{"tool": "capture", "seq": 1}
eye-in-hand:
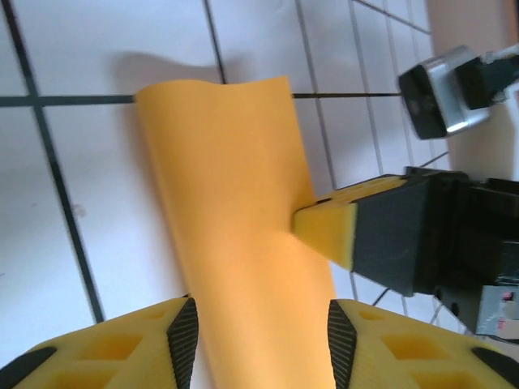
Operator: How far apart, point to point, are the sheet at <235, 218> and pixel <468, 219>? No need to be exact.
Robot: roughly 11 centimeters
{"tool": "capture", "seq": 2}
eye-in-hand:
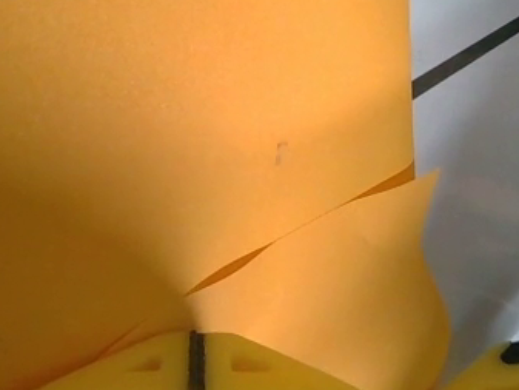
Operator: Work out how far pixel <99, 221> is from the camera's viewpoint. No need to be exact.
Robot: roughly 8 centimeters
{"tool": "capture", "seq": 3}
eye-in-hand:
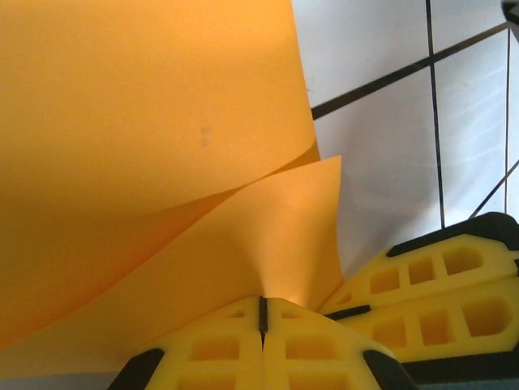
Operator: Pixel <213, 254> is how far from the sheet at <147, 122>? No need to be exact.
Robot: roughly 4 centimeters
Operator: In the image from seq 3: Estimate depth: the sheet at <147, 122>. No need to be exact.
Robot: roughly 7 centimeters
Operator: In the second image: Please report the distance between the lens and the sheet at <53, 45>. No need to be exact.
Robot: roughly 7 centimeters
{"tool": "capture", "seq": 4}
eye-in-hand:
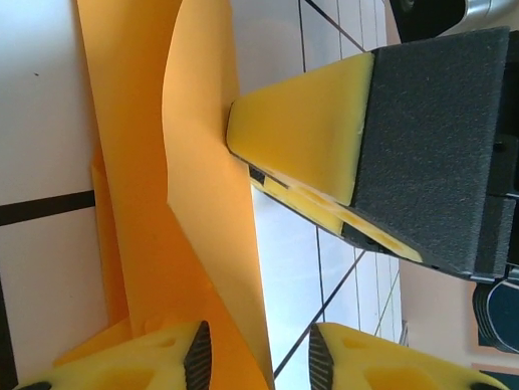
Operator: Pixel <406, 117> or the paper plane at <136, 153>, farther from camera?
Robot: the paper plane at <136, 153>
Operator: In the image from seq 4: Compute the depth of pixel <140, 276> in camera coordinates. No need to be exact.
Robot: roughly 11 centimeters
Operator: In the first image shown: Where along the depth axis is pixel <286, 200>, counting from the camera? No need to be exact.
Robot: roughly 18 centimeters
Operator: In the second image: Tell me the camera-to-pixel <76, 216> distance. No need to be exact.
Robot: roughly 8 centimeters
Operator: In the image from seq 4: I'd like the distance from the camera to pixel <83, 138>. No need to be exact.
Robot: roughly 10 centimeters
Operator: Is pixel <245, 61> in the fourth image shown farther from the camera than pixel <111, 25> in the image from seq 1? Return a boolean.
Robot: true
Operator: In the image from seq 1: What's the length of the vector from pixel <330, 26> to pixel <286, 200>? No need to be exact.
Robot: roughly 19 centimeters
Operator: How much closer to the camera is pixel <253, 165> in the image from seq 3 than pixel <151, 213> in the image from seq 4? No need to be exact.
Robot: 3 centimeters
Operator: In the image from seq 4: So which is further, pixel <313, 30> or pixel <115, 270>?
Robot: pixel <313, 30>
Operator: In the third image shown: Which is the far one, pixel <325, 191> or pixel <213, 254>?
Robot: pixel <325, 191>
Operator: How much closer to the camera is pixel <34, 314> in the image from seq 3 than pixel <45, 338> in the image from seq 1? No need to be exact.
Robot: 6 centimeters
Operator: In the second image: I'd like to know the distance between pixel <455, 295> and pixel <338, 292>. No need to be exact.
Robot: roughly 5 centimeters
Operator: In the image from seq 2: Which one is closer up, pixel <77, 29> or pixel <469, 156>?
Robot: pixel <77, 29>
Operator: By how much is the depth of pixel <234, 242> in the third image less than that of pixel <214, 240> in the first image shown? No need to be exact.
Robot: 7 centimeters
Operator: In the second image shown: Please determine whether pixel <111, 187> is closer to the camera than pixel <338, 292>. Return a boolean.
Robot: true
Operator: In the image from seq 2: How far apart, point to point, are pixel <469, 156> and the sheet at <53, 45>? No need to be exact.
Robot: roughly 11 centimeters
